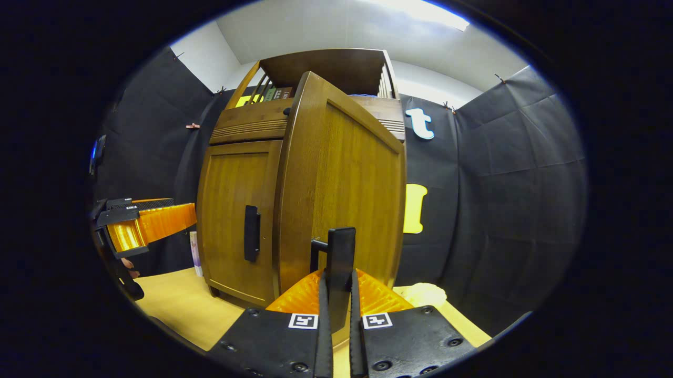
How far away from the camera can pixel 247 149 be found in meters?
0.375

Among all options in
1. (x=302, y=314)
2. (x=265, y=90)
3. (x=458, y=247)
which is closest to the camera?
(x=302, y=314)

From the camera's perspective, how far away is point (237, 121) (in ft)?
1.288

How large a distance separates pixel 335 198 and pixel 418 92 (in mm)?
1600

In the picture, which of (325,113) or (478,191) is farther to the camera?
(478,191)

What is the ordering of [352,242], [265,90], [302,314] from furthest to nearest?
1. [265,90]
2. [352,242]
3. [302,314]

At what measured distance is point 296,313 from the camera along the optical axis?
6.5 centimetres

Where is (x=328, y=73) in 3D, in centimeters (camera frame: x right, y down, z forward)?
(-4.4, -65.1, 61.7)

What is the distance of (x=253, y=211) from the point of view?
0.328 meters

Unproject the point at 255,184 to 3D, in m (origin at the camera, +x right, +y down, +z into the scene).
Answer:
(-0.193, -0.023, 0.365)

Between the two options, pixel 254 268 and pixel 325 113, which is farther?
pixel 254 268

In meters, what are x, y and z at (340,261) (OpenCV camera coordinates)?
(0.003, 0.058, 0.116)

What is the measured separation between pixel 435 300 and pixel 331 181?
0.560 metres

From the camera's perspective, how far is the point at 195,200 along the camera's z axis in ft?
2.602

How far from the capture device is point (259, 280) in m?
0.339

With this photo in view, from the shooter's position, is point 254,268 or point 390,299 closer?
point 390,299

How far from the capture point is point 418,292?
1.491 feet

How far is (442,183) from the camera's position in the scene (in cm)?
90.1

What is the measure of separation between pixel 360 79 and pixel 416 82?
1087 mm

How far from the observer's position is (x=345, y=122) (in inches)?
7.82

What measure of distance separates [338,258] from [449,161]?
1.113 m

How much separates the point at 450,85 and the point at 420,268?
87.87 inches

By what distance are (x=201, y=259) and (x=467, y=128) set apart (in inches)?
62.20
